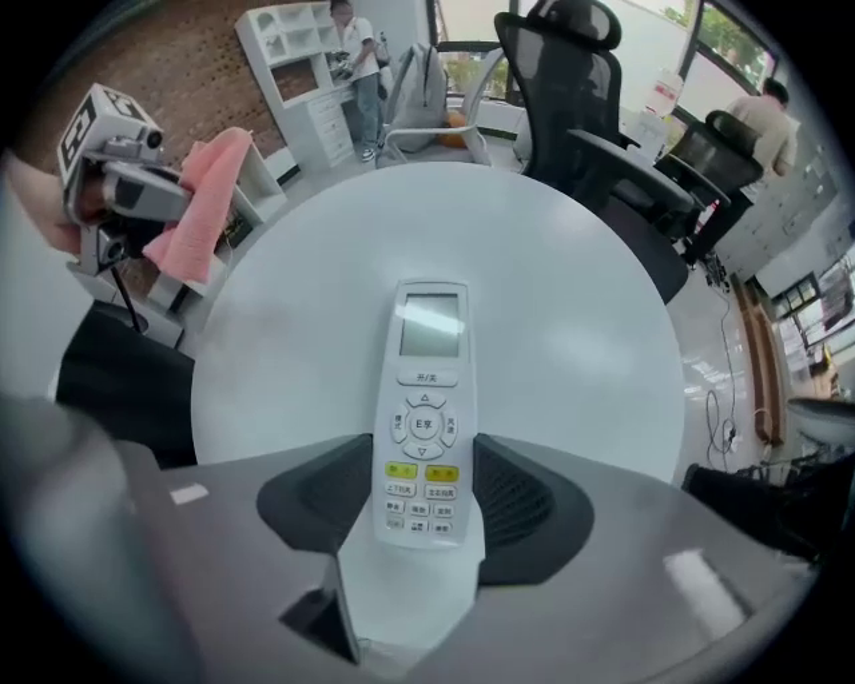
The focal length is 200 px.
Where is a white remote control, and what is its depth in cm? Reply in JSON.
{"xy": [425, 430], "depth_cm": 10.7}
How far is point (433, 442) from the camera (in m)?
0.105
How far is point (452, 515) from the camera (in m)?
0.094
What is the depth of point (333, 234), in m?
0.204
